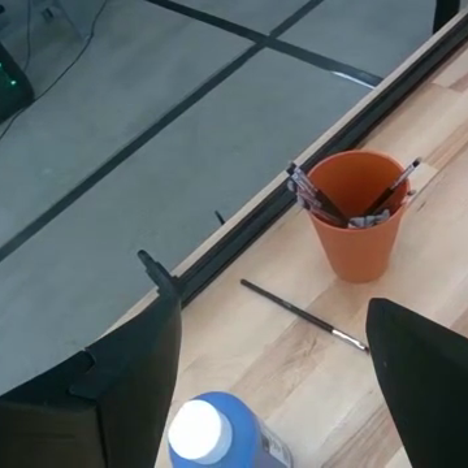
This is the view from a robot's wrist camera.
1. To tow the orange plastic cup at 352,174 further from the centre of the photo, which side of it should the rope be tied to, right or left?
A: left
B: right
B
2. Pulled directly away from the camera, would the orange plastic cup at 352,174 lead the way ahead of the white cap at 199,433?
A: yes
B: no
A
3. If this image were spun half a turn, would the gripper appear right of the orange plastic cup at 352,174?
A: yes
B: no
A
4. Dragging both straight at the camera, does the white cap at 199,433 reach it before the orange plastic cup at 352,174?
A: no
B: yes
B
